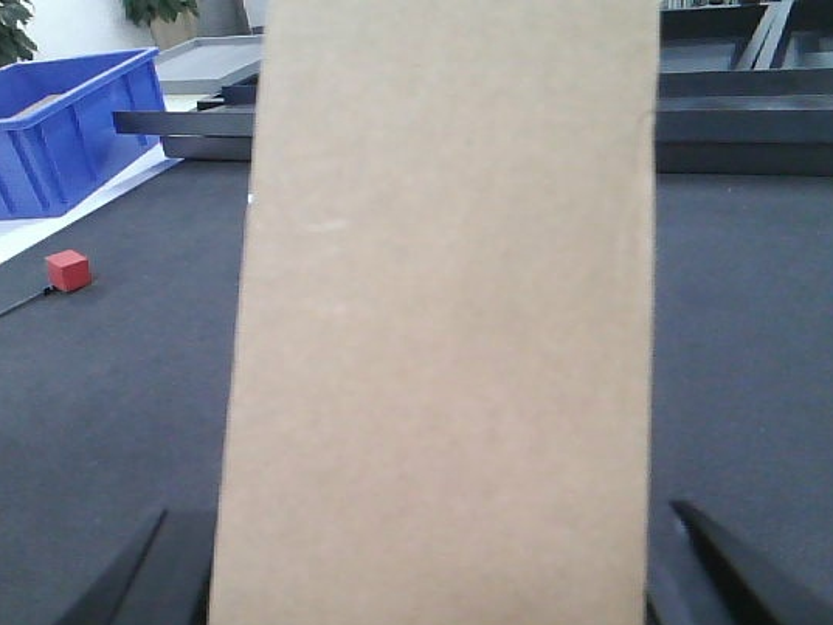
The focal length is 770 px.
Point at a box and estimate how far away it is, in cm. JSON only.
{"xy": [439, 372], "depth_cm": 8.7}
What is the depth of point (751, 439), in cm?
55.5
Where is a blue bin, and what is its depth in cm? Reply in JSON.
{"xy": [28, 132], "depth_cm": 117.9}
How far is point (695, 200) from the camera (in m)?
0.904
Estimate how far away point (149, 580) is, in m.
0.091
